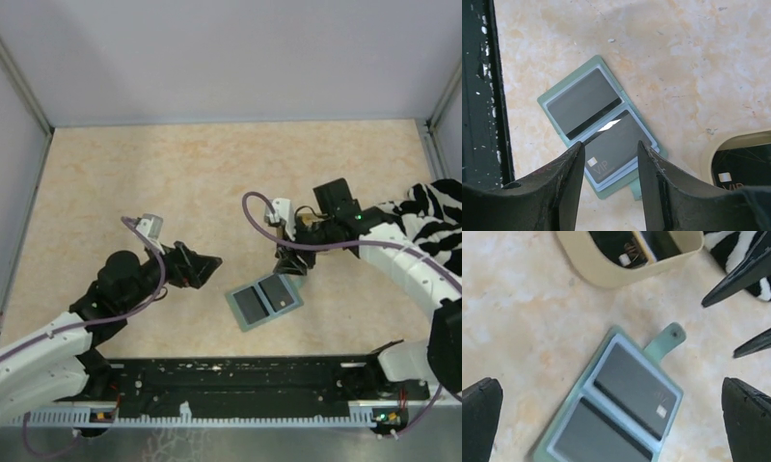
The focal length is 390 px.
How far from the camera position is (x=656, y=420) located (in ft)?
1.172

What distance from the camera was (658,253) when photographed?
0.447 m

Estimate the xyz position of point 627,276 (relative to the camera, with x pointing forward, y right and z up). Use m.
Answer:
(0.364, 0.010, 0.067)

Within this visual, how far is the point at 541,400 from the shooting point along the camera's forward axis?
30.5 centimetres

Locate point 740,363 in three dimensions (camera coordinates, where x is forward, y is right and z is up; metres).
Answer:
(0.497, 0.159, -0.021)

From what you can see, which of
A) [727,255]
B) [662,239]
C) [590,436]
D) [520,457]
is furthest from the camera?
[727,255]

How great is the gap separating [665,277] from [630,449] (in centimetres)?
22.3

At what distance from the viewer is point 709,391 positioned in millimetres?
436

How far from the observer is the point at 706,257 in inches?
21.19

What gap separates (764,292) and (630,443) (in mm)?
356

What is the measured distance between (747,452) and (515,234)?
296mm

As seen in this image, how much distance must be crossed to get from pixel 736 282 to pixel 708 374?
199mm

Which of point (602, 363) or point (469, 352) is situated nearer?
point (469, 352)

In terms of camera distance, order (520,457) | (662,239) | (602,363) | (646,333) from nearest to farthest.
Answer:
(520,457)
(602,363)
(646,333)
(662,239)

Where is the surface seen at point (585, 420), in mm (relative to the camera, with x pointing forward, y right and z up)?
(313, -25, -60)

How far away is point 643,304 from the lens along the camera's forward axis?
1.379 feet

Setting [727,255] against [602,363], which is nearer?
[602,363]

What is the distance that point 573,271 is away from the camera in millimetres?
375

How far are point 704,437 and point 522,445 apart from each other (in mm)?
204

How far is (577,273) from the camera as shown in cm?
37.7

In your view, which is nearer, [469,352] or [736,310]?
[469,352]

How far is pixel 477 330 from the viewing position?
0.293 metres

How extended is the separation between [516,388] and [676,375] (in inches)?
7.19
